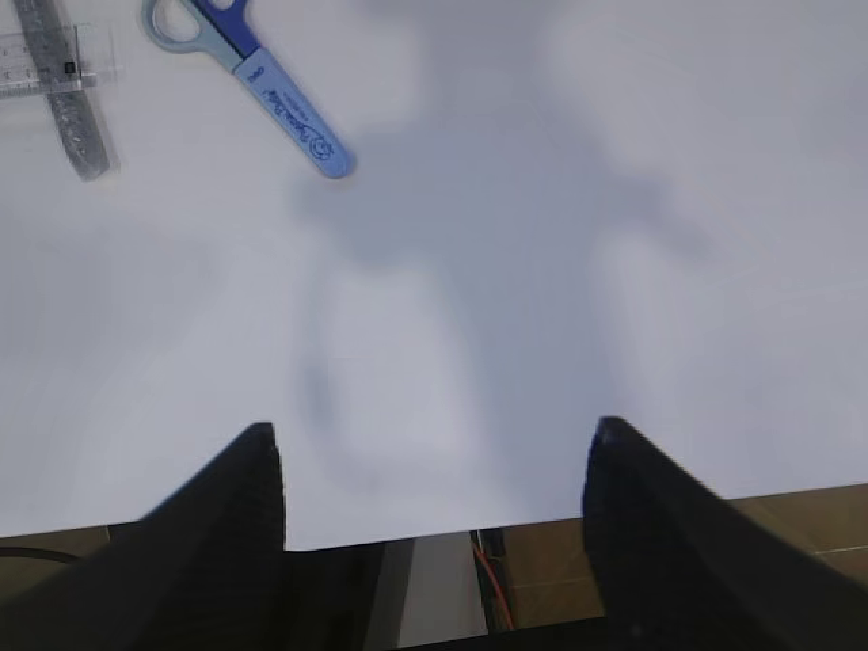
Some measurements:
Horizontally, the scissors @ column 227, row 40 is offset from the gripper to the left.
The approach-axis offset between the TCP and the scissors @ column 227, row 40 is 0.234 meters.
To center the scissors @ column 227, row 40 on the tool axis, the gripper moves 0.089 meters to the left and 0.054 meters up.
